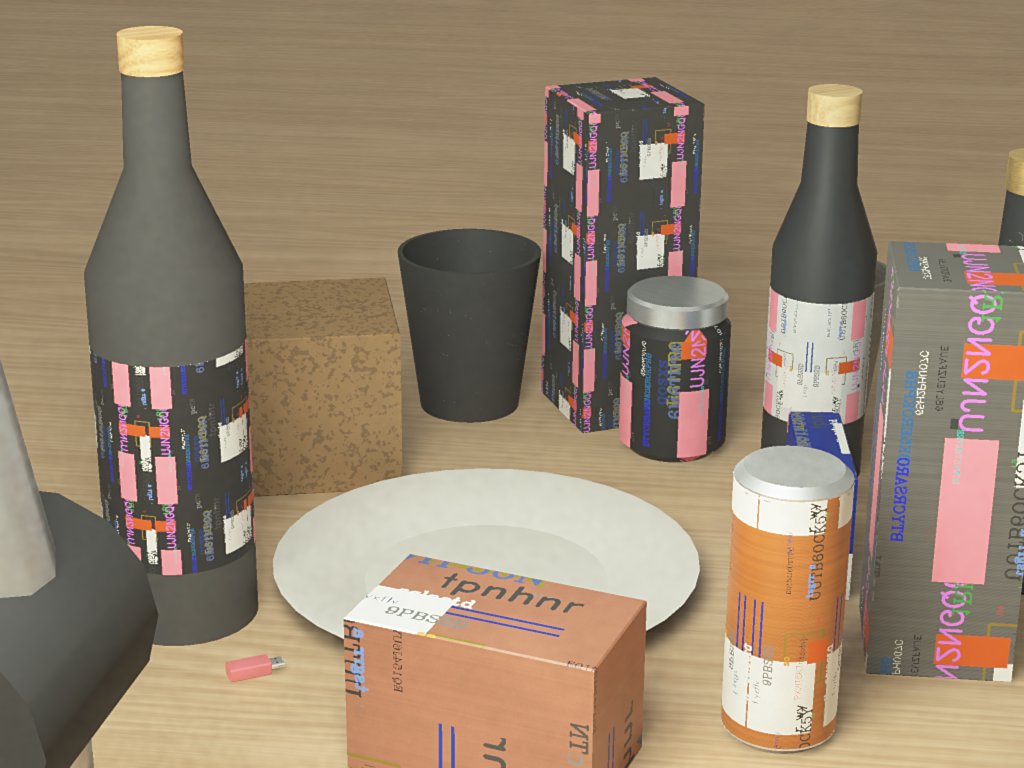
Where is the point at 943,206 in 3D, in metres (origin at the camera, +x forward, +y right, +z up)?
(1.719, 0.364, 0.150)

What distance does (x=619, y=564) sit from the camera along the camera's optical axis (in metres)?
1.090

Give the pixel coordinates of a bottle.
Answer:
(172, 363)

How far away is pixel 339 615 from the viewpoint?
1.022 meters

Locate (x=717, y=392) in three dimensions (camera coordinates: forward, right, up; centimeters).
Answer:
(121.8, 12.3, -0.5)

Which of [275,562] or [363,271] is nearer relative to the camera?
[275,562]

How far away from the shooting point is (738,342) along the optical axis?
4.654 ft

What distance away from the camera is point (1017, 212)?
1016 millimetres

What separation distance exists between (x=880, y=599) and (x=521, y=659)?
212 mm

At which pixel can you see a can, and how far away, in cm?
(786, 597), 89.6 cm

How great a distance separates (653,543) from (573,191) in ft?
0.801

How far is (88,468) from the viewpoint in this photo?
3.989 feet

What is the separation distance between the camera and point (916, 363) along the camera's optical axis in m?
0.935

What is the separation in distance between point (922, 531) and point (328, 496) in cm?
37.1

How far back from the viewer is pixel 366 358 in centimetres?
115.8

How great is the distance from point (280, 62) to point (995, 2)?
912 mm

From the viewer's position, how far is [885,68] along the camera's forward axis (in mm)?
2183

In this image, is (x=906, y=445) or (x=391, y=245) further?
(x=391, y=245)

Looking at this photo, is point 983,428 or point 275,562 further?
point 275,562
